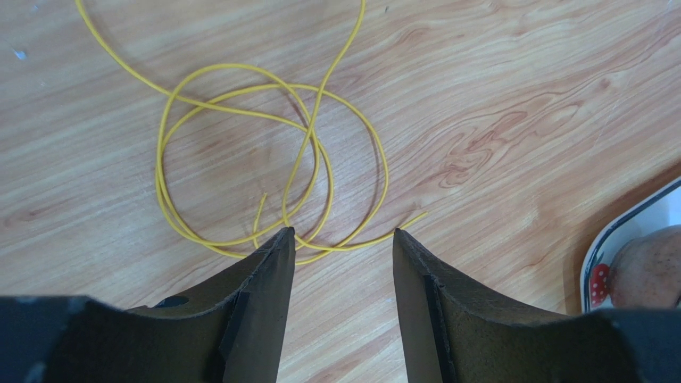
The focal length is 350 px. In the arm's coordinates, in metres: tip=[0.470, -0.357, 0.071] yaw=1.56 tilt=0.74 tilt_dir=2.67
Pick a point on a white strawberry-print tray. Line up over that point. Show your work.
White strawberry-print tray: at (653, 214)
Going straight down, the gripper lands at: (309, 207)
Offset right in the image ≈ 0.323 m
Offset up in the image ≈ -0.035 m
Image right, in the arm's axes = (cos(yaw), sin(yaw)) = (cos(1.56), sin(1.56)) = (0.011, 1.000)
Image up, in the arm's axes = (-sin(yaw), cos(yaw)) = (-1.000, 0.011)
Move = offset right × image right + offset up × image up = 0.323 × (0.011, 1.000) + (-0.035) × (-1.000, 0.011) = (0.039, 0.323) m
Goal = tip + move = (0.470, -0.357) + (0.039, 0.323) = (0.509, -0.034) m
Distance to move = √(0.039² + 0.323²) = 0.325 m
Already lined up (within 0.02 m)? 0.325 ≥ 0.02, so no
